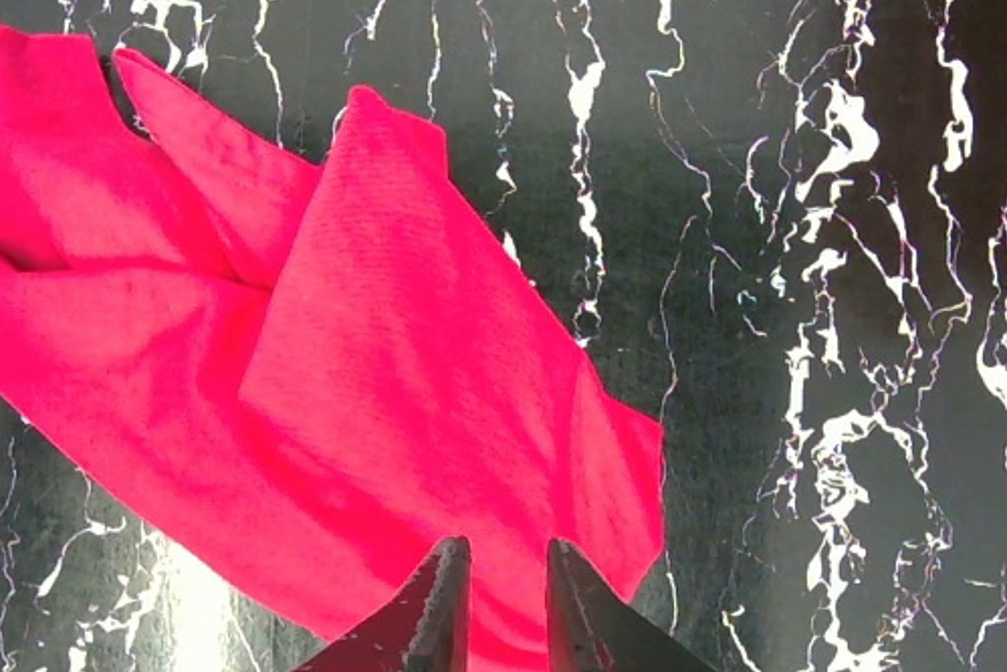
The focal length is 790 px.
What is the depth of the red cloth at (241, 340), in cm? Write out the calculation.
Real size ≈ 20.7 cm
Opposite edges: (110, 489), (433, 126)
Apparent size = √((433 − 110)² + (489 − 126)²) = 486 px
Depth = focal length × real size / apparent size = 790 × 20.7 / 486 = 33.6 cm
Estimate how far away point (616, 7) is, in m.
0.361
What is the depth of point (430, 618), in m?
0.108
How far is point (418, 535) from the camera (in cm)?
33.1
